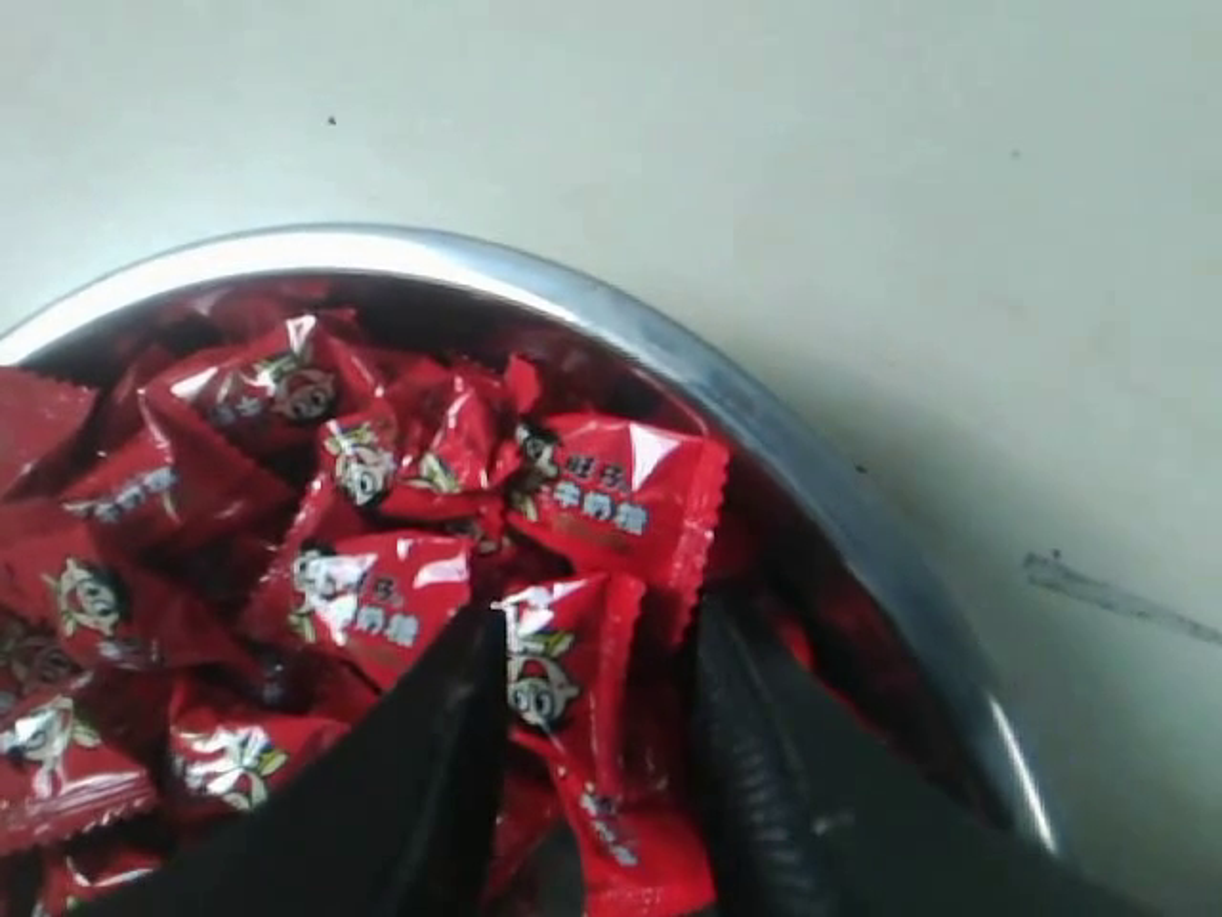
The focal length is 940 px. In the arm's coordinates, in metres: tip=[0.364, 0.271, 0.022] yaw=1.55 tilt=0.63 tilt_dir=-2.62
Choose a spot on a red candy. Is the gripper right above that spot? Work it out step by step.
Red candy: at (621, 495)
Spot straight below the gripper: (628, 662)
Offset right in the picture ~ -0.001 m
Offset up in the picture ~ 0.023 m
Picture right, in the arm's axes = (cos(yaw), sin(yaw)) = (cos(1.55), sin(1.55)) = (0.021, 1.000)
Picture up, in the arm's axes = (-sin(yaw), cos(yaw)) = (-1.000, 0.021)
Move = offset right * picture right + offset up * picture up = -0.001 * (0.021, 1.000) + 0.023 * (-1.000, 0.021) = (-0.023, -0.001) m
Target = tip + move = (0.364, 0.271) + (-0.023, -0.001) = (0.341, 0.270) m
Distance to move = sqrt((-0.023)**2 + (-0.001)**2) = 0.023 m
Lined up (within 0.02 m)? 0.023 >= 0.02, so no
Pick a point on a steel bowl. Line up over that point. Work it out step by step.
Steel bowl: at (430, 287)
Spot straight below the gripper: (628, 662)
Offset right in the picture ~ -0.030 m
Offset up in the picture ~ 0.053 m
Picture right, in the arm's axes = (cos(yaw), sin(yaw)) = (cos(1.55), sin(1.55)) = (0.021, 1.000)
Picture up, in the arm's axes = (-sin(yaw), cos(yaw)) = (-1.000, 0.021)
Move = offset right * picture right + offset up * picture up = -0.030 * (0.021, 1.000) + 0.053 * (-1.000, 0.021) = (-0.054, -0.029) m
Target = tip + move = (0.364, 0.271) + (-0.054, -0.029) = (0.310, 0.242) m
Distance to move = sqrt((-0.054)**2 + (-0.029)**2) = 0.061 m
Lined up before the move (within 0.02 m)? 0.061 >= 0.02, so no
